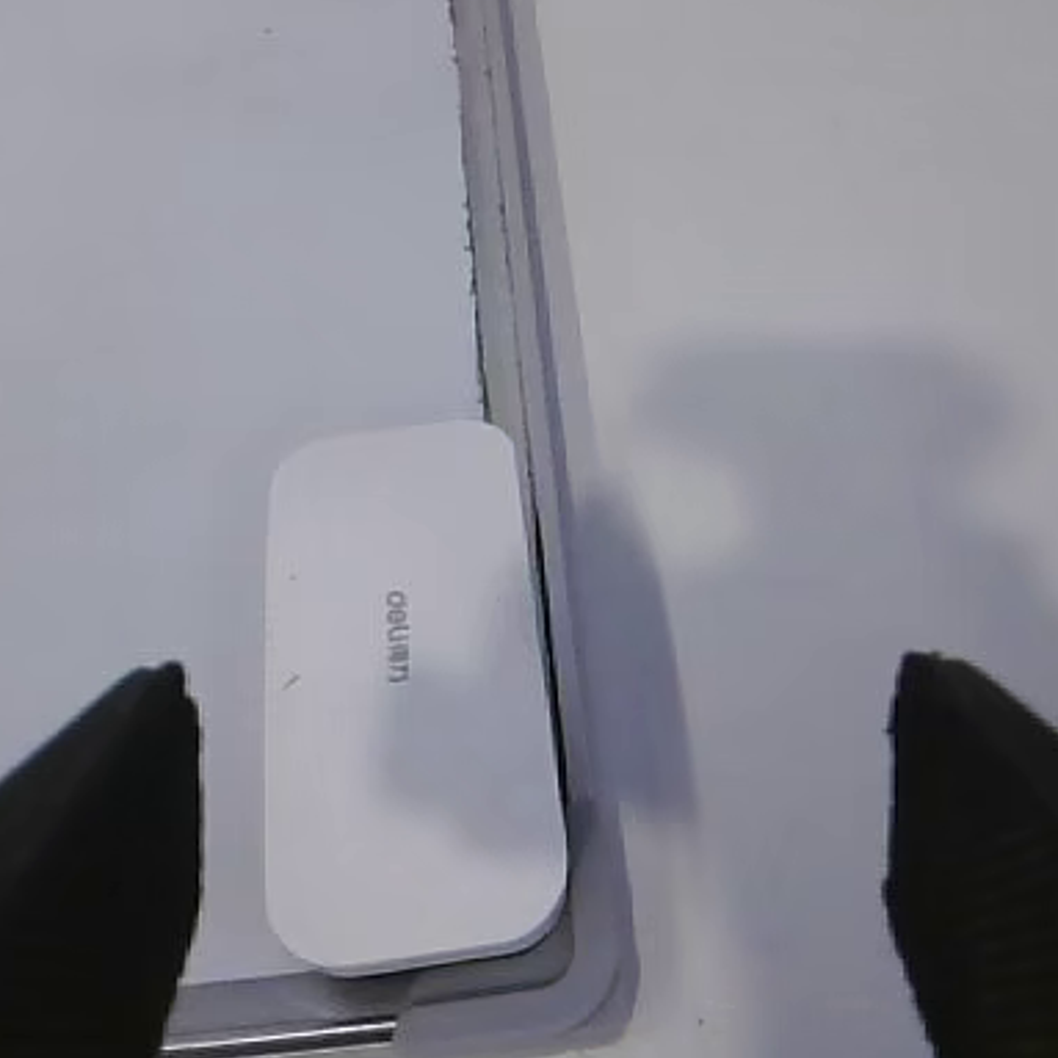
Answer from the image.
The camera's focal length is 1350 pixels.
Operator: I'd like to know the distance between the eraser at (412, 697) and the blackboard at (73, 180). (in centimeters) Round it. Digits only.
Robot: 24
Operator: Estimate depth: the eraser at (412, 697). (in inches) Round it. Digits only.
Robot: 12
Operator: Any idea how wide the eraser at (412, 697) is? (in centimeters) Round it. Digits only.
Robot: 6
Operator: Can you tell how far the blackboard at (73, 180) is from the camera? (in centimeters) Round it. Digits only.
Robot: 45
